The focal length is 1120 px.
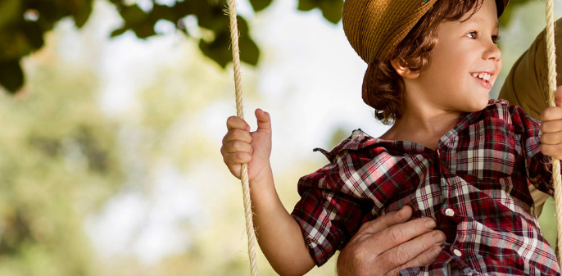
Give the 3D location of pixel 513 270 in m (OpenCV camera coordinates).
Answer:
(0.39, 0.22, 1.87)

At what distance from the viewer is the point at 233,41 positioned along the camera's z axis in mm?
1864

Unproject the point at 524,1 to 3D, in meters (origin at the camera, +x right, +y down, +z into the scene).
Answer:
(0.82, -0.46, 3.73)

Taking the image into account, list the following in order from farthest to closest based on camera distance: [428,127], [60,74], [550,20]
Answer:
[60,74]
[428,127]
[550,20]

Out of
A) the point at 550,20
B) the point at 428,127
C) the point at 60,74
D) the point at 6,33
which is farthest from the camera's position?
the point at 60,74

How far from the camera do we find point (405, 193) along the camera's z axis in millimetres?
2081

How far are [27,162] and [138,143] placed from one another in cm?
181

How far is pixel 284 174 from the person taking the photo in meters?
14.8

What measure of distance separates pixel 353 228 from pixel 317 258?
104mm

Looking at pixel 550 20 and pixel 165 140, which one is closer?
pixel 550 20

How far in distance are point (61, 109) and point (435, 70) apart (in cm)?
1272

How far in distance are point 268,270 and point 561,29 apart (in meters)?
12.2

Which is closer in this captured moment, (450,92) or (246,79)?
(450,92)

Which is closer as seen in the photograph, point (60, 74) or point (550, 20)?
point (550, 20)

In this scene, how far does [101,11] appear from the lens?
15418mm

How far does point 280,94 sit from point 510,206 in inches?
547

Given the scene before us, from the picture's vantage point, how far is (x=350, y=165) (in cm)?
209

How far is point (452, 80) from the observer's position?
1.99 m

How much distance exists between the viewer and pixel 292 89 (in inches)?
624

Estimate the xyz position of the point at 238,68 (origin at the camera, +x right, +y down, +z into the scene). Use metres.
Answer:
(-0.07, -0.12, 1.94)

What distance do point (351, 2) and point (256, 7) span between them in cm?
148

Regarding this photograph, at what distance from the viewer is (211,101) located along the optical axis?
15.3 meters

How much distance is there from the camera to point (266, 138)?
6.62ft
